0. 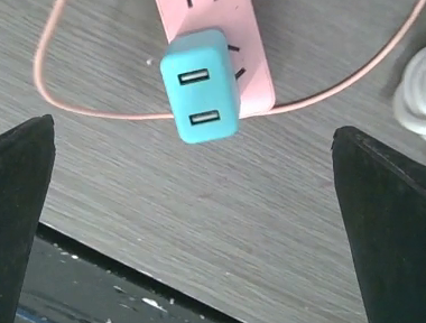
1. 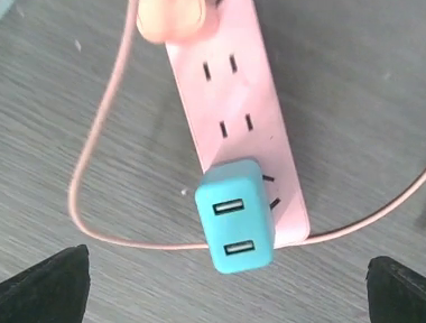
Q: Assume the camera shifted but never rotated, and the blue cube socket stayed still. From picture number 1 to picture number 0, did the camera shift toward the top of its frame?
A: No.
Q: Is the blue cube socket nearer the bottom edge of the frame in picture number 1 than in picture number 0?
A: Yes.
